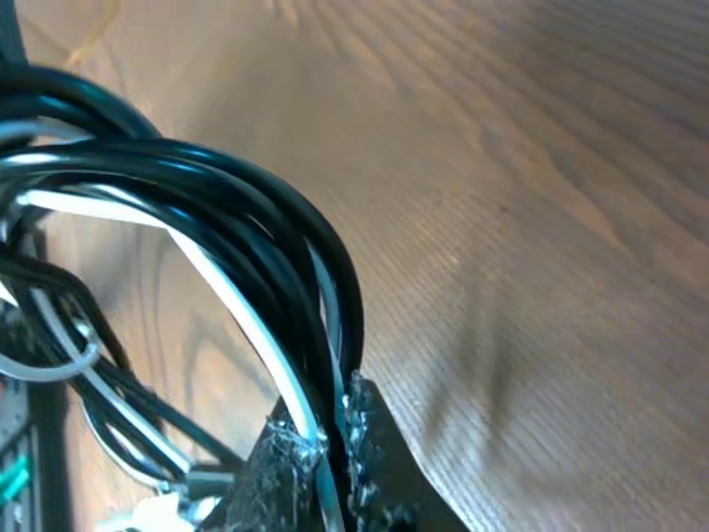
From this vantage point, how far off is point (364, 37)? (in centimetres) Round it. approx. 37 centimetres
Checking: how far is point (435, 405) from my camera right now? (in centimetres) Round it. approx. 23 centimetres
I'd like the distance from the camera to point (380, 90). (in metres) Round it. approx. 0.34 metres
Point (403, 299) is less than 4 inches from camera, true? no
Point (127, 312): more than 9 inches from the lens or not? yes
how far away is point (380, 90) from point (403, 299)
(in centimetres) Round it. approx. 16 centimetres
